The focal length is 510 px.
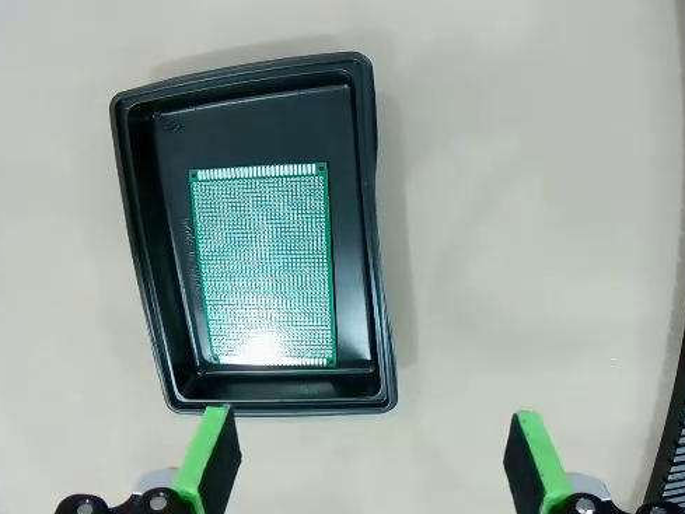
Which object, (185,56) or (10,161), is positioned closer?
(185,56)

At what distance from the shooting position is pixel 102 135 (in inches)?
10.93

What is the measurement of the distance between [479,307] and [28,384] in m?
0.346

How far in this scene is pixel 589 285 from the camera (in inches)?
10.43

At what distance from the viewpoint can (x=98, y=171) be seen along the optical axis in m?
0.284

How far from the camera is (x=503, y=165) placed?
255 millimetres

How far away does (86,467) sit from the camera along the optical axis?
35.5 centimetres

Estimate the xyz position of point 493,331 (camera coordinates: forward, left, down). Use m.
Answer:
(0.280, -0.088, 0.043)

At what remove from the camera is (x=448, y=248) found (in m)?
0.271

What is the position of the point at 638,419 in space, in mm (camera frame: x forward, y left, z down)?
(283, -198, 108)

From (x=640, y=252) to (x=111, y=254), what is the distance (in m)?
0.323

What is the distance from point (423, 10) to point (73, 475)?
436 mm

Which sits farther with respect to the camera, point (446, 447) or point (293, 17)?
point (446, 447)

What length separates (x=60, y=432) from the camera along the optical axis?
1.142 ft

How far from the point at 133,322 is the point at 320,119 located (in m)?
0.177

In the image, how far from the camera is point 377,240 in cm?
24.5

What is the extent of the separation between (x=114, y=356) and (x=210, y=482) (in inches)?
9.43

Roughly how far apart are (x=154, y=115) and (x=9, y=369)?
24.8 centimetres

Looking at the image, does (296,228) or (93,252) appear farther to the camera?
(93,252)

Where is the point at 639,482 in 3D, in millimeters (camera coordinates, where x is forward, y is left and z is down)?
(296, -217, 164)

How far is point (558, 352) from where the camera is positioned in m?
0.278
